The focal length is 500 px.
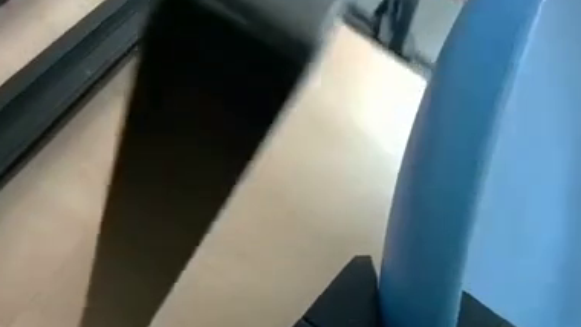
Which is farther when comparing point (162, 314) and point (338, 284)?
point (162, 314)

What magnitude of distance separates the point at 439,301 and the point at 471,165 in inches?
0.76

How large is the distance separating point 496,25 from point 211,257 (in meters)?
0.124

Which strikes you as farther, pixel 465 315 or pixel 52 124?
pixel 52 124

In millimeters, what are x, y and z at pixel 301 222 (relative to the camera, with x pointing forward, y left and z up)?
(188, -5, -23)

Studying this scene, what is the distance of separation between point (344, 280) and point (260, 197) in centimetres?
10.0

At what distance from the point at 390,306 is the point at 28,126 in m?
0.178

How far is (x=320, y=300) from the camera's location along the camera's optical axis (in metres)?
0.081

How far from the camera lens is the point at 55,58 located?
0.220 metres

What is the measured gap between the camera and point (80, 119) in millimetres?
226

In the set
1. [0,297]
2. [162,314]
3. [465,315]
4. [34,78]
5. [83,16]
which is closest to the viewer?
[465,315]

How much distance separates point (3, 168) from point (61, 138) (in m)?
0.028

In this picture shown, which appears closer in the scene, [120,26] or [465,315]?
[465,315]

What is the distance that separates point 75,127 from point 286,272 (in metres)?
0.115

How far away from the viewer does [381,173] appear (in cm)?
21.8

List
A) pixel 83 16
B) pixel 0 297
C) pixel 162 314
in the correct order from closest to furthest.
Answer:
pixel 162 314
pixel 0 297
pixel 83 16

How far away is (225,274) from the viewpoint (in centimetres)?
16.6

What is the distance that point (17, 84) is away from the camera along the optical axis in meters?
0.208

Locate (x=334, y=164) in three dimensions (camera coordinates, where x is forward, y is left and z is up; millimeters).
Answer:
(209, -19, -1)

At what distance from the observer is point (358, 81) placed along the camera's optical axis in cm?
24.3

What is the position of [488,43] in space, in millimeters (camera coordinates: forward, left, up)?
(68, -28, 17)

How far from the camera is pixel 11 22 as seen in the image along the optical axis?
23.8 cm

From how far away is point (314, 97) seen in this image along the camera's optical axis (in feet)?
0.738
